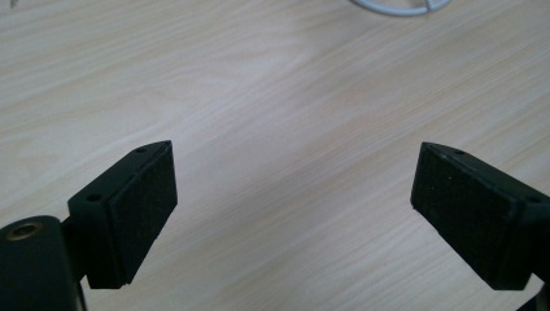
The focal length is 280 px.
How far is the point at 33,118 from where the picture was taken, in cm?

Estimated at 20.0 centimetres.

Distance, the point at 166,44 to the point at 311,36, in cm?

Somewhere around 11.8 centimetres.

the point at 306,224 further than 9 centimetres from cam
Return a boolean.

True

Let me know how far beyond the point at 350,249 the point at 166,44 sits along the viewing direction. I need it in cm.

Approximately 3.6 centimetres.

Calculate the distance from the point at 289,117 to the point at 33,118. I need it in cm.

Estimated: 18.5 centimetres.

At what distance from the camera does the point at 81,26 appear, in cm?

Somewhere near 22.4 centimetres.

